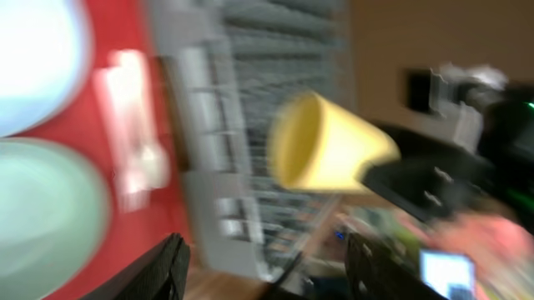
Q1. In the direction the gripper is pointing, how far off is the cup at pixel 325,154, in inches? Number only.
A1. 3.5

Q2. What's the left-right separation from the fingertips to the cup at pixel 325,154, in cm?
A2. 3.9 to the right

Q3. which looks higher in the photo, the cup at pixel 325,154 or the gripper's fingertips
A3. the cup at pixel 325,154

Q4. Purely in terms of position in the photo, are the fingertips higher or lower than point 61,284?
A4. higher

